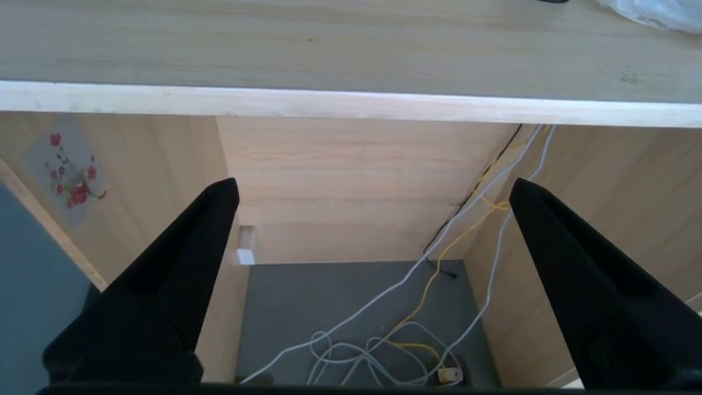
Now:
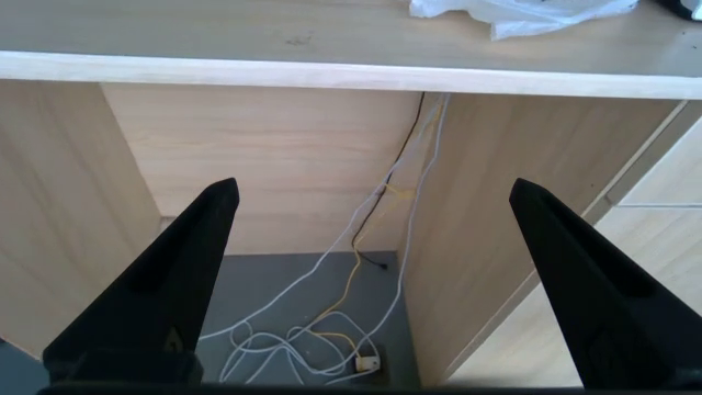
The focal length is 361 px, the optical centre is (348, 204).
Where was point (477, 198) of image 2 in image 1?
[605, 214]
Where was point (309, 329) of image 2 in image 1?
[388, 340]
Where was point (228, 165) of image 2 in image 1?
[319, 175]
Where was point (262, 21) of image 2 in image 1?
[594, 56]
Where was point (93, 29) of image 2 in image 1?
[462, 66]
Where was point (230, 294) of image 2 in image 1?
[306, 305]
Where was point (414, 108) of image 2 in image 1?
hidden
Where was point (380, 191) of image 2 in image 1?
[462, 201]
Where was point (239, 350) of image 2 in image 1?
[321, 361]
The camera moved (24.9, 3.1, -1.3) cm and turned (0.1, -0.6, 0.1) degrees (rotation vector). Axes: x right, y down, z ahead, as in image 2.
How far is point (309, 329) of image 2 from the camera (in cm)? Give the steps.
Same point in image 1: (388, 340)
Lens distortion: small
With the camera's turn undone = (388, 340) rotated by (-0.1, 0.6, -0.1) degrees = (392, 341)
Shift in x = 392 - 309 = 83 px
Pixels from centre = 392 - 348 = 44 px
Depth = (focal length × move right - pixels from centre × move ahead) / shift = (361 × 24.9 - 44 × (-1.3)) / 83 = (8988.9 - (-57.2)) / 83 = 9046.1 / 83 = 109.0 cm
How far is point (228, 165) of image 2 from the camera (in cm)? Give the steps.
Same point in image 1: (319, 175)
Lens distortion: small
With the camera's turn undone = (319, 175) rotated by (-0.1, 0.6, -0.1) degrees = (323, 176)
Shift in x = 323 - 228 = 95 px
Pixels from centre = 323 - 348 = -25 px
Depth = (focal length × move right - pixels from centre × move ahead) / shift = (361 × 24.9 - (-25) × (-1.3)) / 95 = (8988.9 - 32.5) / 95 = 8956.4 / 95 = 94.3 cm
